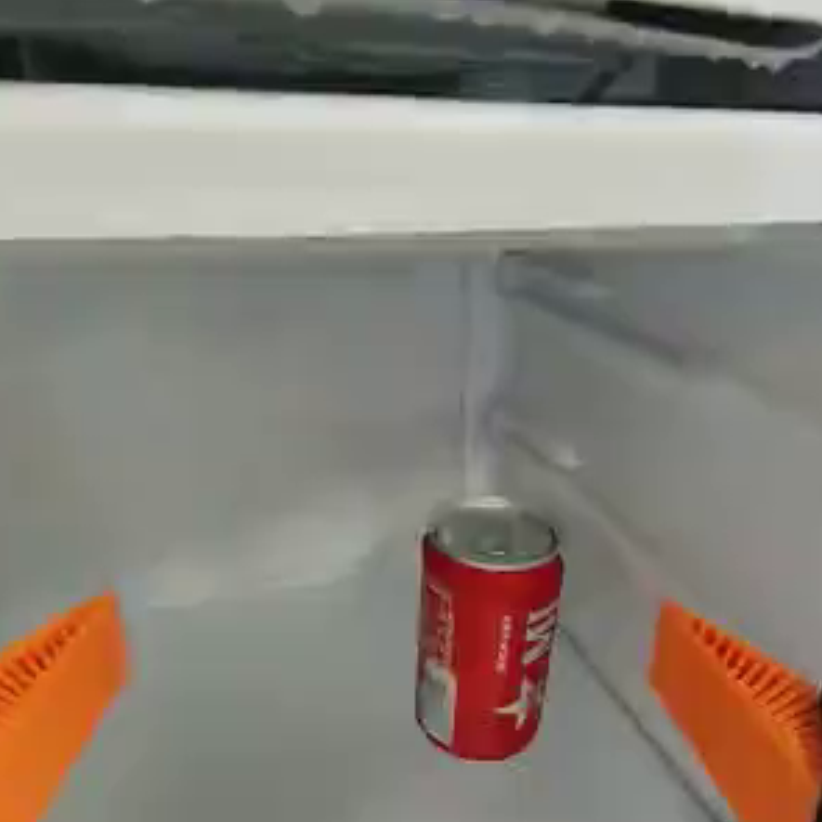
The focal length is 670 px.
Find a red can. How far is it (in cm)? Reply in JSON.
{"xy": [491, 558], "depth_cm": 25.1}
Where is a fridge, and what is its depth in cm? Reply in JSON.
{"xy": [45, 190], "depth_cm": 7.7}
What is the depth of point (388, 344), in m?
0.39
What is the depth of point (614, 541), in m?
0.31
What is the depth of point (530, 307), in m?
0.35
